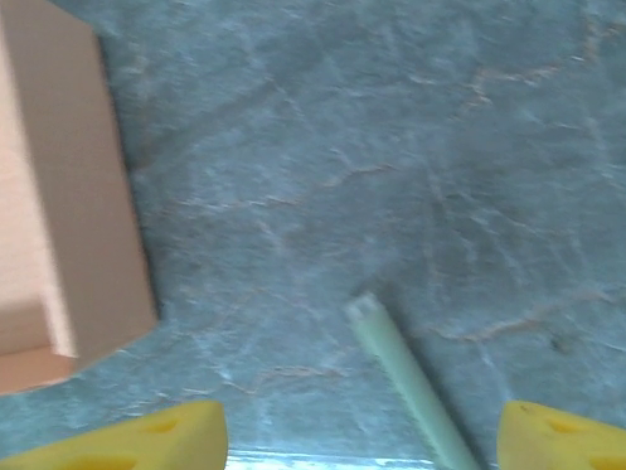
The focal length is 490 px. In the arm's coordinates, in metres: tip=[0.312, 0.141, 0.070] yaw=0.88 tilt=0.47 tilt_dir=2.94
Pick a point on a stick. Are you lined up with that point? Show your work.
Stick: pixel (418, 412)
Going straight down, the gripper lands at: (403, 350)
Error right in the image ≈ 0.005 m
Error up in the image ≈ -0.020 m
Image right, in the arm's axes = (cos(yaw), sin(yaw)) = (cos(0.88), sin(0.88)) = (0.637, 0.771)
Image up, in the arm's axes = (-sin(yaw), cos(yaw)) = (-0.771, 0.637)
Move = error right · image right + error up · image up = 0.005 · (0.637, 0.771) + (-0.020) · (-0.771, 0.637) = (0.019, -0.009) m
Goal = tip + move = (0.312, 0.141) + (0.019, -0.009) = (0.331, 0.132) m
Length of the move = √(0.019² + (-0.009)²) = 0.021 m
Lined up (within 0.02 m)? 0.021 ≥ 0.02, so no
